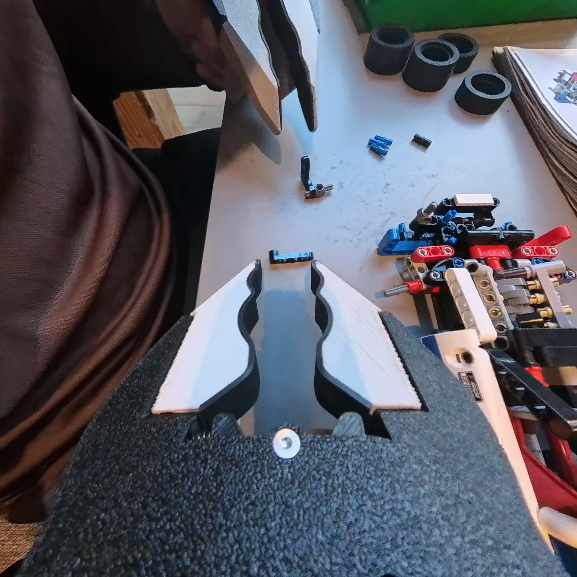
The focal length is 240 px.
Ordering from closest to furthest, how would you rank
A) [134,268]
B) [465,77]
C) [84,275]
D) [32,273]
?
1. [32,273]
2. [84,275]
3. [134,268]
4. [465,77]

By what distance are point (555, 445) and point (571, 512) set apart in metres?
0.04

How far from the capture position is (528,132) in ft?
0.73

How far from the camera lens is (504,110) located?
23.2cm

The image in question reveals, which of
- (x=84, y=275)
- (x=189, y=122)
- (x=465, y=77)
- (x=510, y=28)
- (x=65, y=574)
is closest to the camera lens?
(x=65, y=574)

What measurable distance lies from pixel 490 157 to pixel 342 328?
9.37 inches

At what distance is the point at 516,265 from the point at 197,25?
0.28 meters

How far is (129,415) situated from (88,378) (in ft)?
0.52

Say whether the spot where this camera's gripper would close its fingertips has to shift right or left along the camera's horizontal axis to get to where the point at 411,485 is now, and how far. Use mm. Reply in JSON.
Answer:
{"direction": "right", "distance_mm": 24}

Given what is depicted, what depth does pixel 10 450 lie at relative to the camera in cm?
15.5

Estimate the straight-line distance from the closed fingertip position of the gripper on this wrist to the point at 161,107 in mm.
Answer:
949

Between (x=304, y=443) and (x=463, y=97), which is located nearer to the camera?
(x=304, y=443)

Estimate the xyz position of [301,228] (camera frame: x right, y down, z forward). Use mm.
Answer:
(10, -46, 187)

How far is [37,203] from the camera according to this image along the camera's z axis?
0.14m

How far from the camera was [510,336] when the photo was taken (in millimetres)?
109

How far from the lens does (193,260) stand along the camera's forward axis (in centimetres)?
27.0

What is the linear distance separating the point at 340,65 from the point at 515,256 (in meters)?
0.26

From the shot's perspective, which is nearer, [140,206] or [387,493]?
[387,493]

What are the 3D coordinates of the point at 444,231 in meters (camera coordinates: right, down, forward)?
(0.103, -0.038, 0.160)

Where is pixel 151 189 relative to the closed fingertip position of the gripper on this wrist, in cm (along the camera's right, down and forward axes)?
(-14.0, -8.7, 9.5)

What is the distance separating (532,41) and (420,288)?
0.35 metres

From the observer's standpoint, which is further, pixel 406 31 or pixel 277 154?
pixel 406 31

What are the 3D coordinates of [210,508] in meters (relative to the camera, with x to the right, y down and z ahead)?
(-0.014, 0.039, 0.043)

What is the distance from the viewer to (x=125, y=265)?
0.20 m

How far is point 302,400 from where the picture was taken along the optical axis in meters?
0.14

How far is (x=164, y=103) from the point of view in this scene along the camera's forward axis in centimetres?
80.7

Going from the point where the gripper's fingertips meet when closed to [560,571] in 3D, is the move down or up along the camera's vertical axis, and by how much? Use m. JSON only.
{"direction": "down", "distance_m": 0.061}
